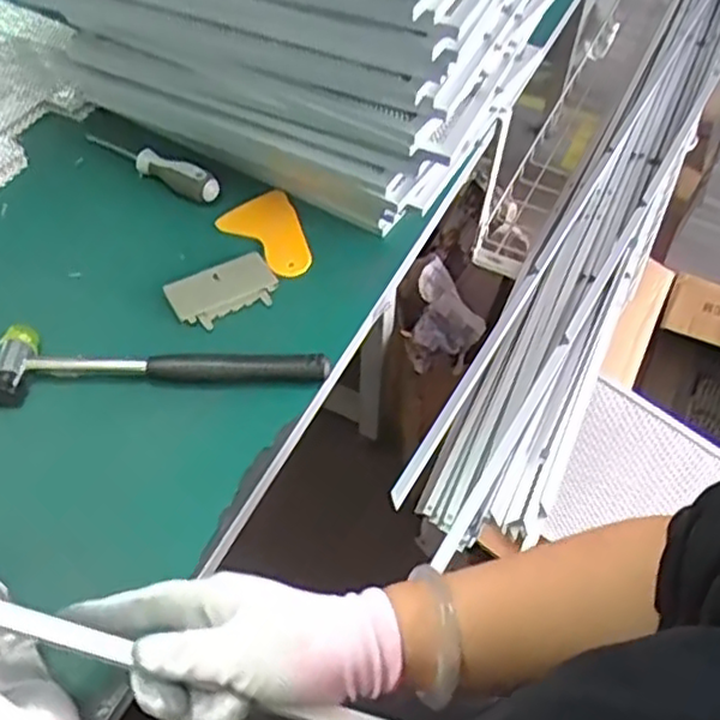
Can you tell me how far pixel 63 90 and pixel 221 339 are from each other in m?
0.336

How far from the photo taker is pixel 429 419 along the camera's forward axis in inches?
46.48

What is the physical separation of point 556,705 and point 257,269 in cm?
43.7

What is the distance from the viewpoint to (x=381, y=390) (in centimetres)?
127.9

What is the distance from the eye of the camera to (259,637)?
1.253ft

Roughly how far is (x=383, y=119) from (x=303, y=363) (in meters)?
0.183

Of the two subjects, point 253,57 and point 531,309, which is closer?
point 253,57

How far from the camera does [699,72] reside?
118.2 cm

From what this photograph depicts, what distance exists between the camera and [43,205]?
26.55 inches

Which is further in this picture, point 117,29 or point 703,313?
point 703,313

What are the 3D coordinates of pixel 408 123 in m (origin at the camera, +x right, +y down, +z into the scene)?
(0.034, -0.168, 0.533)

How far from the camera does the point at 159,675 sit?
382 millimetres

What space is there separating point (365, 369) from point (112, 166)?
64.8 centimetres

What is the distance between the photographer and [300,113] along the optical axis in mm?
556

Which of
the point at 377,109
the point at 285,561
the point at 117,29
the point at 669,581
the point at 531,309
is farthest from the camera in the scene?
the point at 285,561

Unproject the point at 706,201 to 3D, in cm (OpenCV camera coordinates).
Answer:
(69.1, -31.7, 150.2)

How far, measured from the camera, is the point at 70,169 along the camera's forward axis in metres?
0.699

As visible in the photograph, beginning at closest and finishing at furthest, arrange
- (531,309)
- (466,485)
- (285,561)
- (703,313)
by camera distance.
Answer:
(466,485) < (531,309) < (703,313) < (285,561)

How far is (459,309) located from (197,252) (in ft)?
1.968

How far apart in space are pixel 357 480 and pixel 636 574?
97.5cm

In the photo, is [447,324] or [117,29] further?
[447,324]

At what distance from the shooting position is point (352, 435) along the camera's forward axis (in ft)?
4.508

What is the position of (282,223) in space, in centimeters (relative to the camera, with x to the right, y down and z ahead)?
(-6.8, -12.0, 66.6)
